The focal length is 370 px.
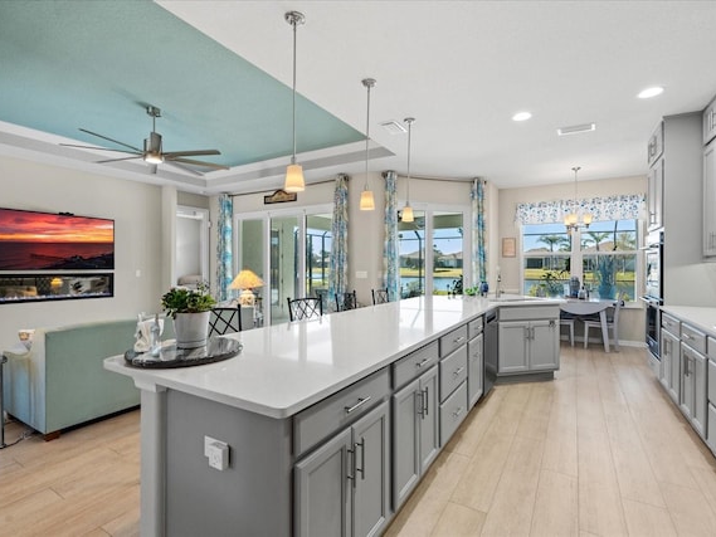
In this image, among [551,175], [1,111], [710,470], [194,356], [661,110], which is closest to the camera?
[194,356]

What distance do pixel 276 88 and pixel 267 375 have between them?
302cm

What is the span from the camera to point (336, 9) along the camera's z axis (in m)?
2.14

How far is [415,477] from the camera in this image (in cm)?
202

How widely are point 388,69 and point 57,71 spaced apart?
2.90 meters

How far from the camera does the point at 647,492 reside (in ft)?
7.09

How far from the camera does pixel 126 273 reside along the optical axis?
625 centimetres

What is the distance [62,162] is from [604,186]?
841 centimetres

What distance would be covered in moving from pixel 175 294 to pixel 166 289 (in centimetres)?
566

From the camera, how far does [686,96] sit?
10.5 feet

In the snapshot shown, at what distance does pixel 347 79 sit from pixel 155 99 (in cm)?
217

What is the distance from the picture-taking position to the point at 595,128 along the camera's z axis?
3.96 m

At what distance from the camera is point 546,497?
212cm

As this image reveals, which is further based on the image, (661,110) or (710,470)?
(661,110)

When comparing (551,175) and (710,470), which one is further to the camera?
(551,175)

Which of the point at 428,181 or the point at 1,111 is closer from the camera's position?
the point at 1,111

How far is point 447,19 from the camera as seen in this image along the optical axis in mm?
2237

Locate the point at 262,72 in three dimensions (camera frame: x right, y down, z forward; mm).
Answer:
(-843, -1731, 3244)

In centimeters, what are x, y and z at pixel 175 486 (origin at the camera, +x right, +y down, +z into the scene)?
(-71, 85, 143)

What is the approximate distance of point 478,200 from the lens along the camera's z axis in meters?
6.14

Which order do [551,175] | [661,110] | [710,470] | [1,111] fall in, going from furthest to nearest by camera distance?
[551,175] → [1,111] → [661,110] → [710,470]

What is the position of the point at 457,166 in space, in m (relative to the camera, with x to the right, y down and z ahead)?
(1.48, -1.52, 5.50)

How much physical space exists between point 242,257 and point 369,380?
260 inches
